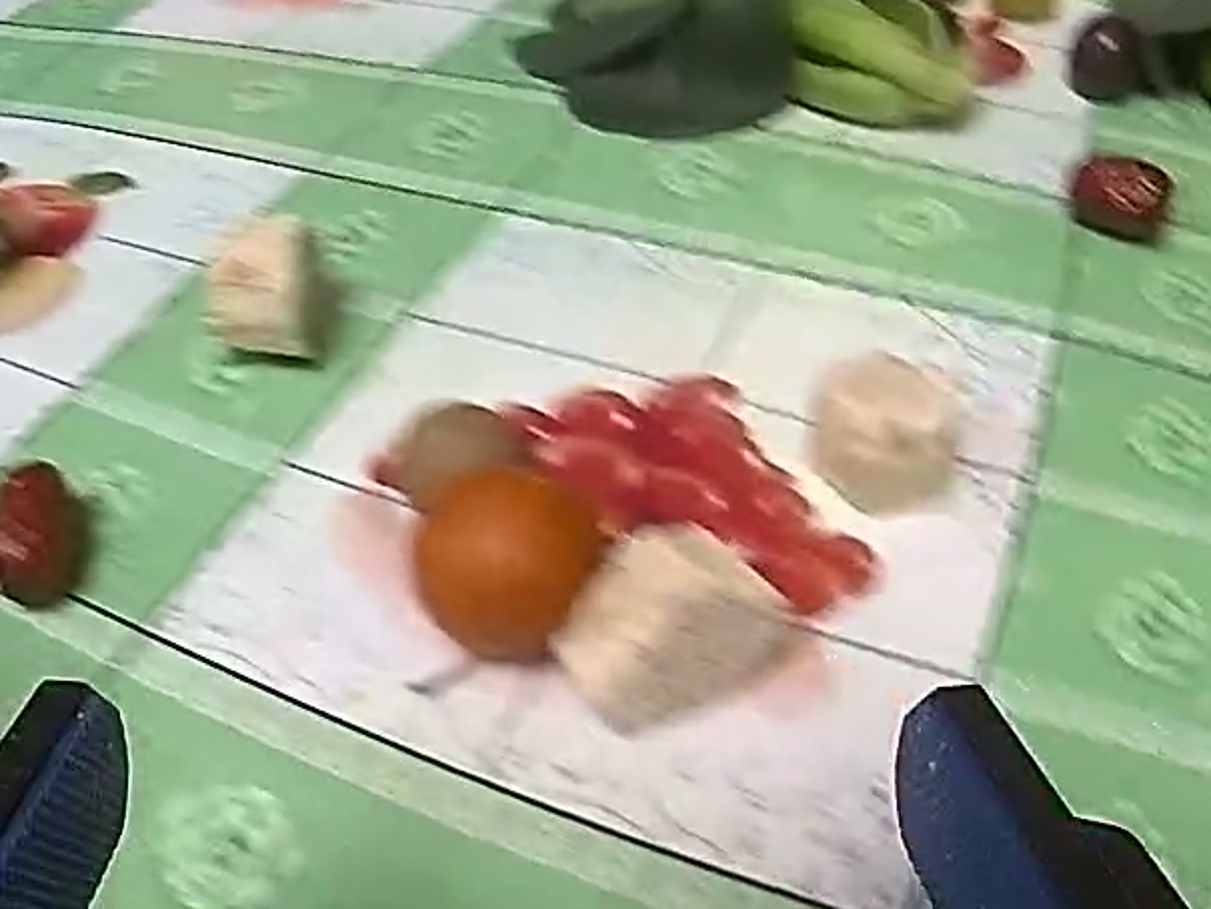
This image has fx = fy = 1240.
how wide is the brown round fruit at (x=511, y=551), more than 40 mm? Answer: No
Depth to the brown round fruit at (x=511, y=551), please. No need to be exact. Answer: 183 mm
